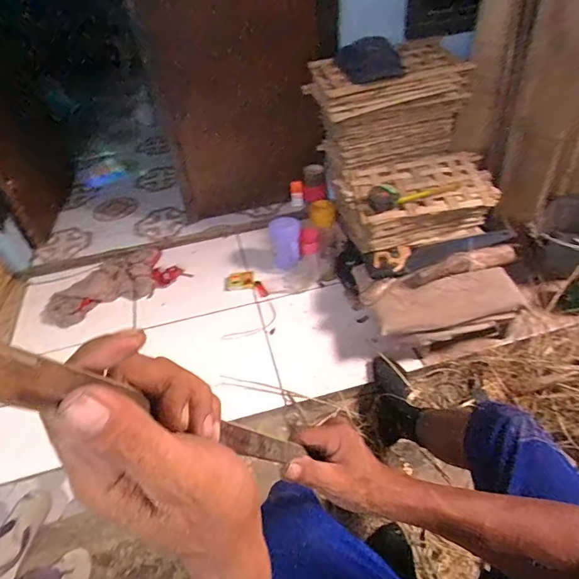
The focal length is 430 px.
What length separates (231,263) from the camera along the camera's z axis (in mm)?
1591

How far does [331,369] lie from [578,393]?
599 mm

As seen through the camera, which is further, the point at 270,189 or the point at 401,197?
the point at 270,189

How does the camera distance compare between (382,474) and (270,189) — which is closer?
(382,474)

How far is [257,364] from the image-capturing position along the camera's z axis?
123.3 centimetres

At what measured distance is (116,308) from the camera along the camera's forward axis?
1437 mm

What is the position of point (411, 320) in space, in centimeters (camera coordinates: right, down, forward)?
(32.5, 8.3, 114.6)

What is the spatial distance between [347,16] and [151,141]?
113.1 cm

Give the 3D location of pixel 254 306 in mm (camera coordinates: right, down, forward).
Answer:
(-115, 57, 1412)

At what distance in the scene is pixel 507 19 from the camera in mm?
1262

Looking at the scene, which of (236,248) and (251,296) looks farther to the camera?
(236,248)

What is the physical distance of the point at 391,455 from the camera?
1.084m

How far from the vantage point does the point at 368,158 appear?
4.517ft

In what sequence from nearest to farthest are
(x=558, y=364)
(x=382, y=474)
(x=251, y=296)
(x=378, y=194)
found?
1. (x=382, y=474)
2. (x=558, y=364)
3. (x=378, y=194)
4. (x=251, y=296)

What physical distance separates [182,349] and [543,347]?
102.8 cm

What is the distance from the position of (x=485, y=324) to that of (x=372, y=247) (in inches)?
15.05

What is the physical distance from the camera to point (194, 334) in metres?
1.368

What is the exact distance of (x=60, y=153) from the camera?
1843mm

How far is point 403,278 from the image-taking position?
121.6cm

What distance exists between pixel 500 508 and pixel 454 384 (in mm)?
804

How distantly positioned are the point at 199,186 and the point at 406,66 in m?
0.873

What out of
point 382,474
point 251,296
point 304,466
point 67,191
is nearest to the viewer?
point 304,466

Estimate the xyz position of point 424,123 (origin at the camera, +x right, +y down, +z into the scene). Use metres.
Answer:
(0.418, -0.515, 1.331)
